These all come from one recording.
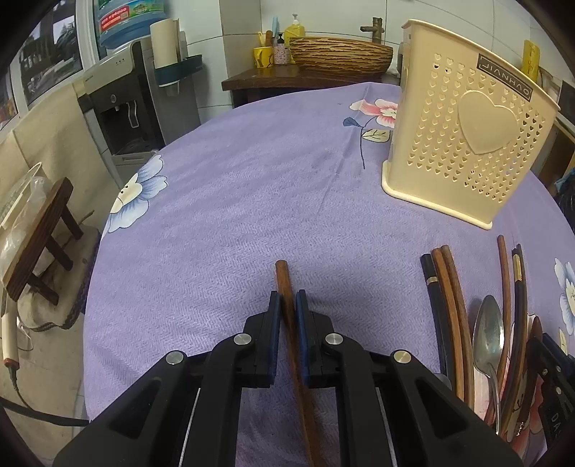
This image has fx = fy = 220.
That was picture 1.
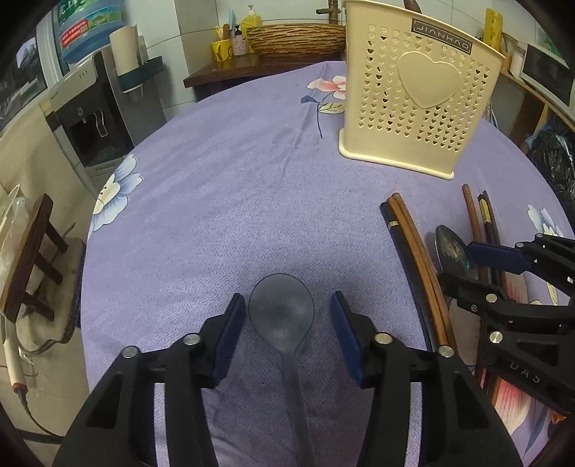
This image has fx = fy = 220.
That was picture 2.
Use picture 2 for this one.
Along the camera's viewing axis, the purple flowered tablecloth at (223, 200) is 0.173 metres out.
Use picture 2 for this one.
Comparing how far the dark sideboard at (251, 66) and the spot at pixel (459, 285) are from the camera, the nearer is the spot at pixel (459, 285).
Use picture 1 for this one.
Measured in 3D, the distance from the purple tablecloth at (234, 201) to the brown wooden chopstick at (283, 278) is 0.085 metres.
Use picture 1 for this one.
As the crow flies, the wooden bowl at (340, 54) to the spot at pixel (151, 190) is 0.653 metres.
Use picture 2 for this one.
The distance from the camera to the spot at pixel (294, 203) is 0.168 metres.
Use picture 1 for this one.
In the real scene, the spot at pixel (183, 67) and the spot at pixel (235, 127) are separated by 0.488 metres, point to point.
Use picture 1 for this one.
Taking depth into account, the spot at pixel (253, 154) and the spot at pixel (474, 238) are 0.241 metres apart.
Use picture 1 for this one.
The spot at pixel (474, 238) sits 0.150 metres from the camera.
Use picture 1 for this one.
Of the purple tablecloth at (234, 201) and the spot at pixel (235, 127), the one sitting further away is the spot at pixel (235, 127).
